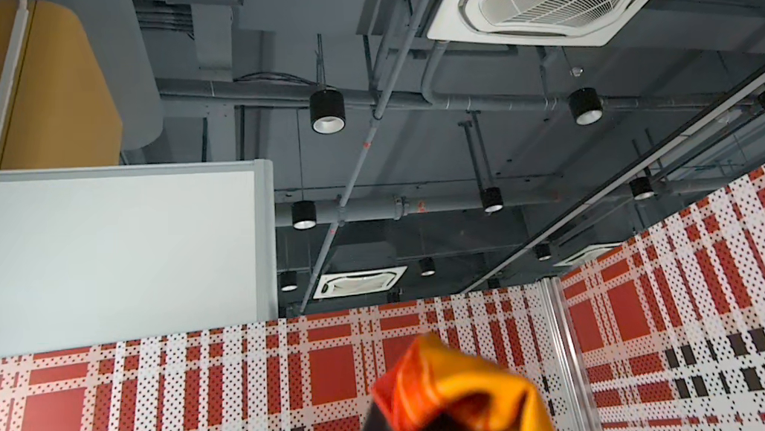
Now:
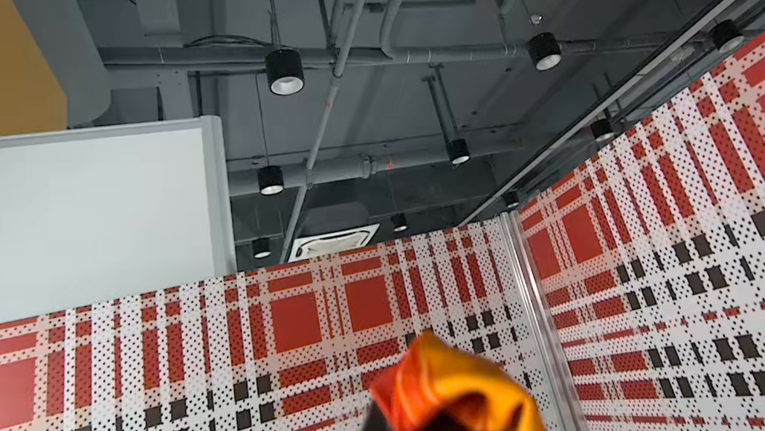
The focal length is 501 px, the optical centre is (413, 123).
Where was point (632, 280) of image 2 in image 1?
[681, 366]
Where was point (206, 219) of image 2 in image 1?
[252, 263]
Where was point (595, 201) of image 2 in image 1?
[643, 278]
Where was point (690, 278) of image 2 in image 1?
[746, 372]
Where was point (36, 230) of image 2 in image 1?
[95, 260]
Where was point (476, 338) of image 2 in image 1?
hidden
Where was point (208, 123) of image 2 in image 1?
[261, 167]
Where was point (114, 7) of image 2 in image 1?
[174, 41]
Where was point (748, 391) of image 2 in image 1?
out of view
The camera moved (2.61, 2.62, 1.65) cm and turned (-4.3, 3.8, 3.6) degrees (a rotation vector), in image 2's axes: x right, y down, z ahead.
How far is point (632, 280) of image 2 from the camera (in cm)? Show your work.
Match in image 1: (681, 366)
Lens distortion: small, but non-square pixels can throw off triangulation
Depth ≈ 66.8 cm
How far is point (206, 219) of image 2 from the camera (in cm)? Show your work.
Match in image 1: (252, 263)
Lens distortion: small, but non-square pixels can throw off triangulation
Depth ≈ 81.9 cm
